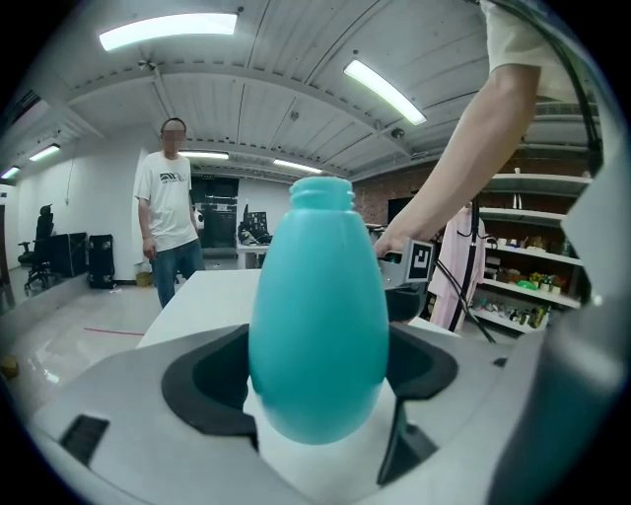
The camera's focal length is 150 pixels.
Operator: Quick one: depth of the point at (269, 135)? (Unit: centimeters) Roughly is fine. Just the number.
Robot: 268
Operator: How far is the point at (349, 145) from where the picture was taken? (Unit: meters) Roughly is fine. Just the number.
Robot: 2.99
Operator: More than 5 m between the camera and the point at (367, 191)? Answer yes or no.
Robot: No
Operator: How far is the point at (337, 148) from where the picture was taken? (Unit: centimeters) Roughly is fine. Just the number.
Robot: 316
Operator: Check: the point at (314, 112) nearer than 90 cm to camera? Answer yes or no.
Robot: No
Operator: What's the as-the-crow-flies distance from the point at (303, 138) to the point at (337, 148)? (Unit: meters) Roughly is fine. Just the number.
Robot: 0.88
